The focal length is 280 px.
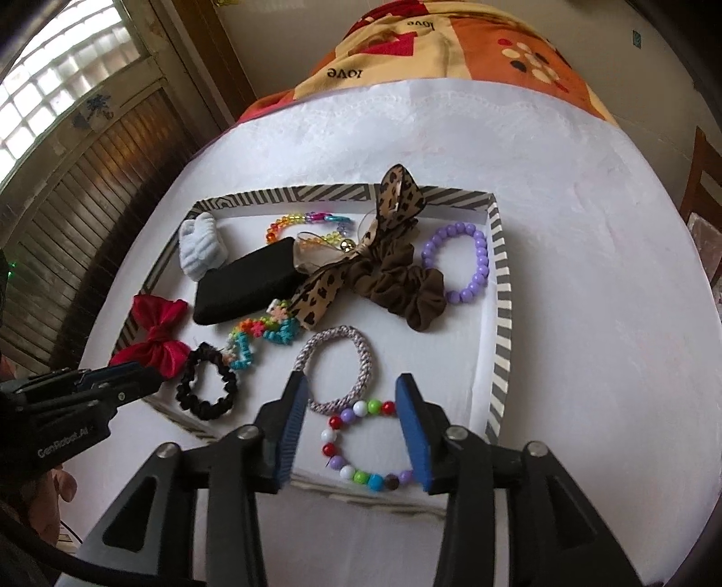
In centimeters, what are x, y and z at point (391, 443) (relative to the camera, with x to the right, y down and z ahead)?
(2.6, 8.3, 15.5)

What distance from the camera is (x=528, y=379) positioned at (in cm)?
15.3

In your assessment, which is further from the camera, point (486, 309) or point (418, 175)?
point (418, 175)

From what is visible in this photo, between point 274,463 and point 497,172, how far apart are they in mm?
307

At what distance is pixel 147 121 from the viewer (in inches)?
14.50

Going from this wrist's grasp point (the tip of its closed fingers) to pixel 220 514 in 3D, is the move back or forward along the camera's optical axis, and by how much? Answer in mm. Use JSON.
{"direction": "back", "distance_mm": 84}

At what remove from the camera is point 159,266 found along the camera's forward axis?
25.4 cm

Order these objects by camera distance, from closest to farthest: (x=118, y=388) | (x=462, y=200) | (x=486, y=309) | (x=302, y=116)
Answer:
1. (x=118, y=388)
2. (x=486, y=309)
3. (x=462, y=200)
4. (x=302, y=116)

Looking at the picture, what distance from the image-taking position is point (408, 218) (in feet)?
0.710

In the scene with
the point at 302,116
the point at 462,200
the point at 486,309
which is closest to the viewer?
the point at 486,309

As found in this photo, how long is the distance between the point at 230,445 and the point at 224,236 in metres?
0.272

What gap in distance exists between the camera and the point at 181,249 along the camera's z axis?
250 mm

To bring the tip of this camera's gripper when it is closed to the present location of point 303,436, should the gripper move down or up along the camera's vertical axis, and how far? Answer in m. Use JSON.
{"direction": "down", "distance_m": 0.049}

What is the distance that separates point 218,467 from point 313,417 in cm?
11.8

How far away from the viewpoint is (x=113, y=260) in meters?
0.396

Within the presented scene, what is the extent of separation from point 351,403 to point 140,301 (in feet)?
0.754

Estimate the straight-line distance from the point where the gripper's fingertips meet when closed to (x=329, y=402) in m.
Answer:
0.050

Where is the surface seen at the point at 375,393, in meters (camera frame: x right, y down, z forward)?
(0.017, 0.055, 0.173)

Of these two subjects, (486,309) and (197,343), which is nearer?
(486,309)

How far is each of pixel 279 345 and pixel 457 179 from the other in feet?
0.765

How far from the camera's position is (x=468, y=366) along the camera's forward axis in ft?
0.550

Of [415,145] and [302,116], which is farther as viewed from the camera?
[302,116]

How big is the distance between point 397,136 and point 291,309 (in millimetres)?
228

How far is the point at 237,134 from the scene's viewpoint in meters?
0.347

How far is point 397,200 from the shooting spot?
19.6 cm

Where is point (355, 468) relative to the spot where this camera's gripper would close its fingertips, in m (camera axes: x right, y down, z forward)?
(0.003, 0.061, 0.020)

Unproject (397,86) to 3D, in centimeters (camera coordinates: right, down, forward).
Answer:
(6.3, -28.5, 26.8)
